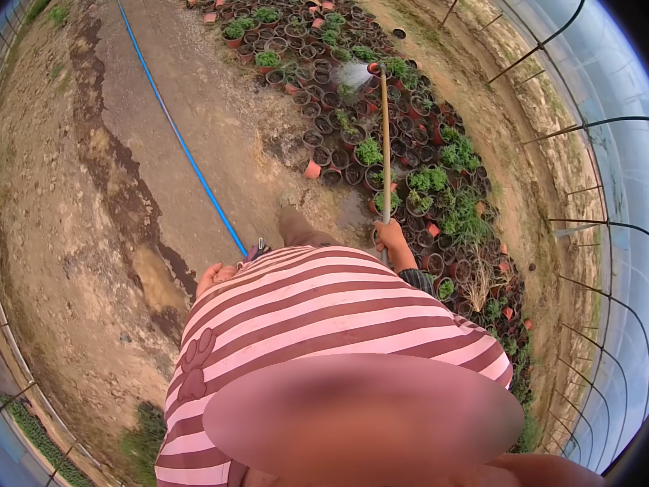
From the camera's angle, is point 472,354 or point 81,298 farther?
point 81,298

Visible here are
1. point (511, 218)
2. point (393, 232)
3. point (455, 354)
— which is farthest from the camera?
point (511, 218)

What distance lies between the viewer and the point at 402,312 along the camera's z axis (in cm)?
22.0

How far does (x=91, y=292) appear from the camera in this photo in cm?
124.4

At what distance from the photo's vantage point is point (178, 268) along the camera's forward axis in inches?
52.42

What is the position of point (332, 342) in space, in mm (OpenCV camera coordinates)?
(8, 79, 190)

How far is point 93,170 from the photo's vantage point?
1.172m

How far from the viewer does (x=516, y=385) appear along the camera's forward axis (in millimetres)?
1835

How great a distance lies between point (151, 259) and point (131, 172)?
0.618 meters

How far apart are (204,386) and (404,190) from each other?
1.536 m

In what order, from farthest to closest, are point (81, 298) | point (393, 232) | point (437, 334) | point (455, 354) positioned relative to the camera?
point (81, 298), point (393, 232), point (437, 334), point (455, 354)

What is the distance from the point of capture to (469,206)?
1.540 m

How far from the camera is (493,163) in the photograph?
1808mm

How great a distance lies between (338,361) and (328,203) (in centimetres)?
136.9

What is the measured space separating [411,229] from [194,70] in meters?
1.842

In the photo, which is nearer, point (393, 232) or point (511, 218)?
point (393, 232)

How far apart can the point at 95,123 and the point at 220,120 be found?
1.143 meters

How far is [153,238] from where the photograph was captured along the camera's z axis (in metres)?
1.291

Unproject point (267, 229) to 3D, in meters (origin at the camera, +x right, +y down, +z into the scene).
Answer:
(-0.325, -0.077, 1.395)

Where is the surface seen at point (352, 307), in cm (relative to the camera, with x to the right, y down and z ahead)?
(2.6, 5.9, 22.4)

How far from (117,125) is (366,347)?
2.055 metres

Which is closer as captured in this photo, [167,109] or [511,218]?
[167,109]

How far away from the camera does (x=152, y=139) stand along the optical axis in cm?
126.6
